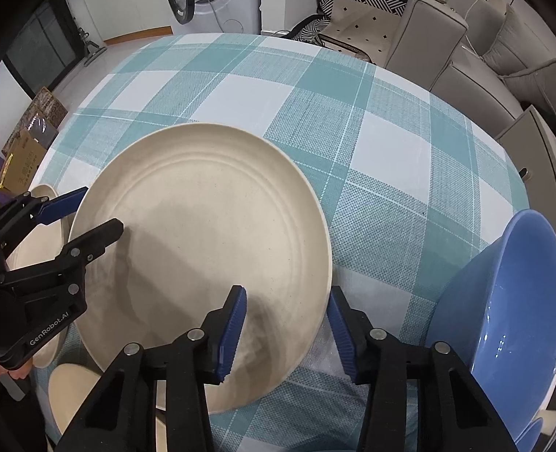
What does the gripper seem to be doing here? It seems to be handling or reaching for a plate on a table.
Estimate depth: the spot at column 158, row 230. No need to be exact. Approx. 0.15 metres.
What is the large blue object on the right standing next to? It is next to the black gripper fingers, to their right.
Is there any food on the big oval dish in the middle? No, the big oval dish is empty.
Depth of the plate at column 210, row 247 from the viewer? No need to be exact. Approx. 0.15 metres.
